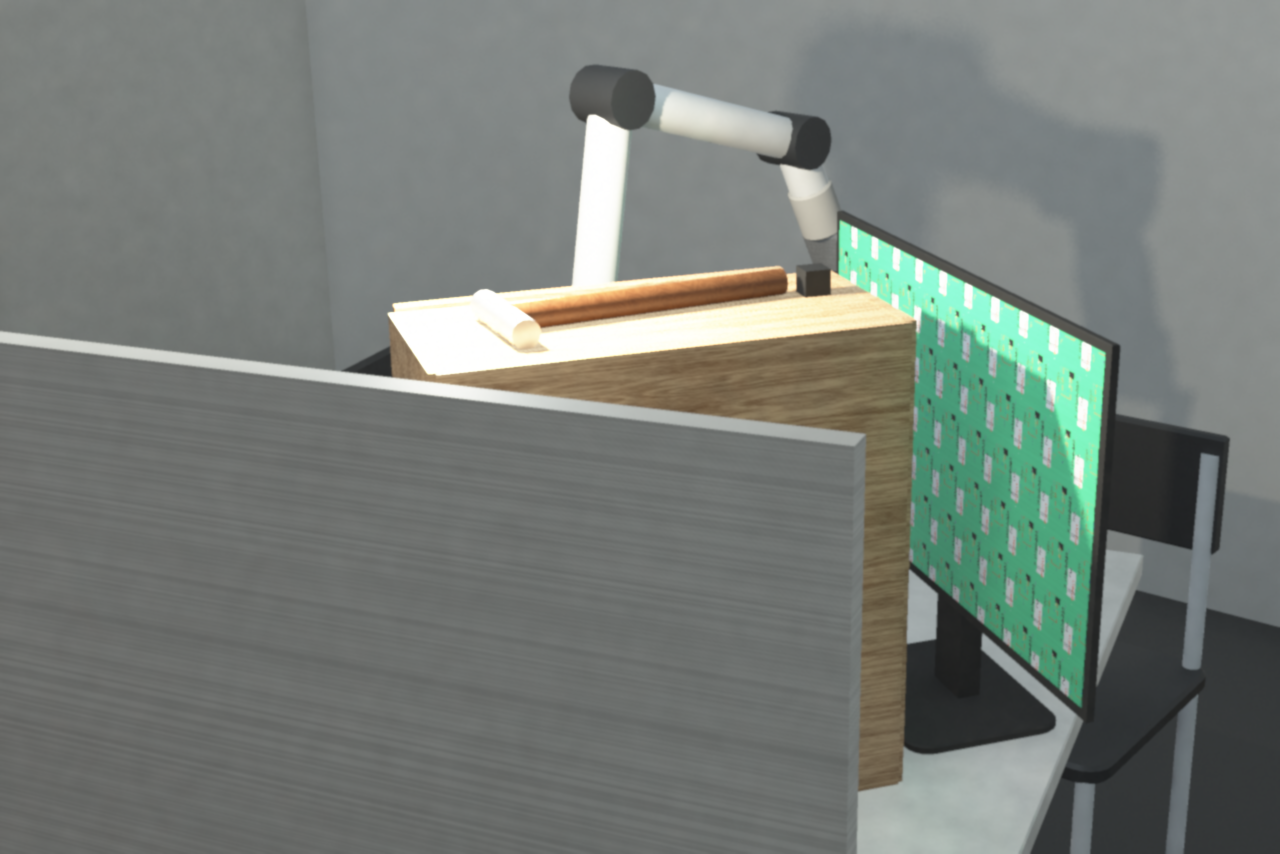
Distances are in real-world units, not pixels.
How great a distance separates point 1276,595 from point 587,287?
2.717 m

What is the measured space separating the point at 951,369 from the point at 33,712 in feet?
3.088

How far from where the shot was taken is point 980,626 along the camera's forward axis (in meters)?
1.750

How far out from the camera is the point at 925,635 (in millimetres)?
2007

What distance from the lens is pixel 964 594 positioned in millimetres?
1775

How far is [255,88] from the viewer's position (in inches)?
211.79

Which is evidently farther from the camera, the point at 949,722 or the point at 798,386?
the point at 949,722

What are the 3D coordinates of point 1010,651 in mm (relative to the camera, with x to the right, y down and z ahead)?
(358, 217, 1694)

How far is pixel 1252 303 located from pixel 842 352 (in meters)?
2.557

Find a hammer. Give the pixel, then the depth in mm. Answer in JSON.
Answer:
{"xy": [619, 303], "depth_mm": 1566}

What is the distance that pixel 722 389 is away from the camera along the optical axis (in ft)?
4.965

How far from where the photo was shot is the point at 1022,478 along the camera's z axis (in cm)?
162.9

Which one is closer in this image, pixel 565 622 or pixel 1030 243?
pixel 565 622

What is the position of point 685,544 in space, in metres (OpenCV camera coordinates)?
(0.025, 0.063, 0.945)

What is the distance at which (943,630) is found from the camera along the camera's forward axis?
1.856m

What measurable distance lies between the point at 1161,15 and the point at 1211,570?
126.1cm

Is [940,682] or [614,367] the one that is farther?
[940,682]

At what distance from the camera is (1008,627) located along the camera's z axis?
169.1 cm
